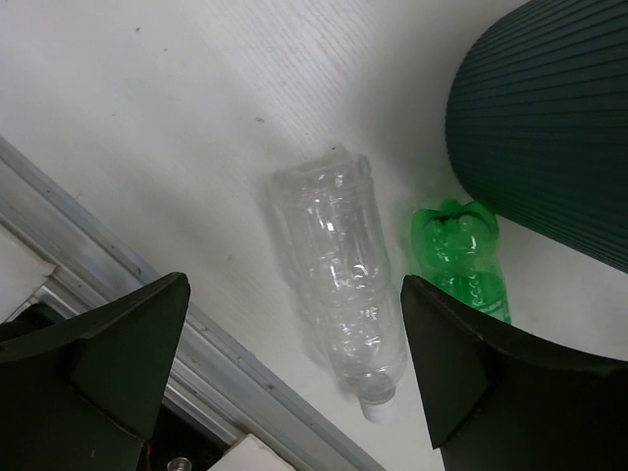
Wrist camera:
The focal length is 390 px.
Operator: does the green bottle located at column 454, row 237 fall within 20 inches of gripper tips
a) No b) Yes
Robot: b
